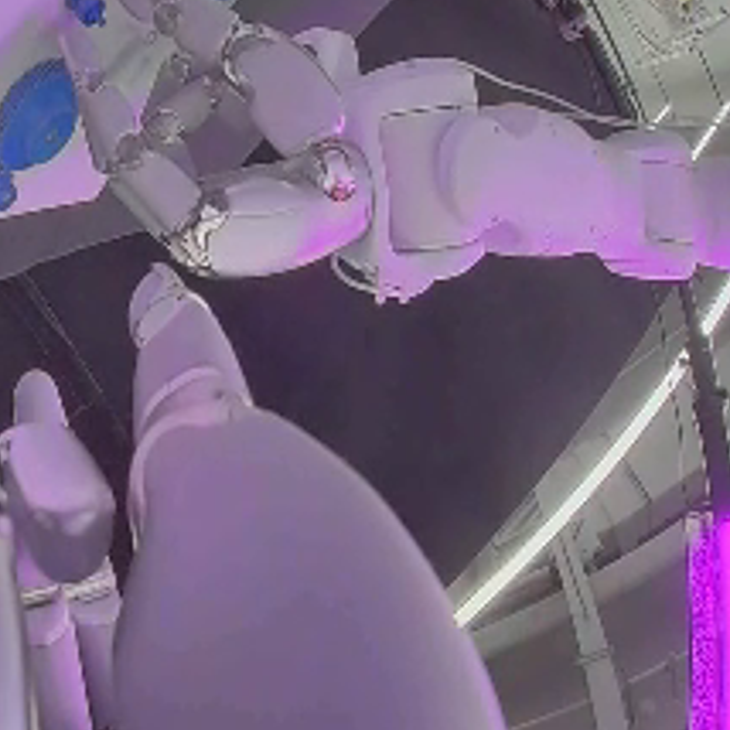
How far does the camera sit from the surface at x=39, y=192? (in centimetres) ~27.8 centimetres.
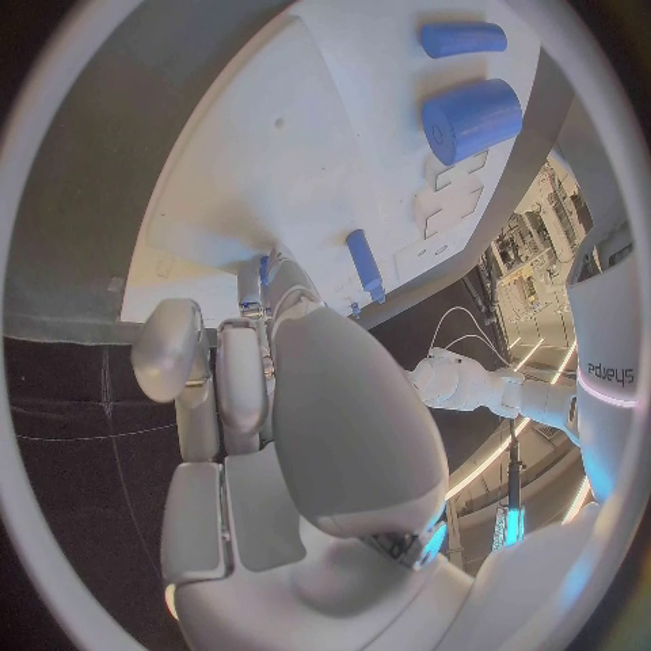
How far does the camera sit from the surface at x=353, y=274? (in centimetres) ~23.7 centimetres.
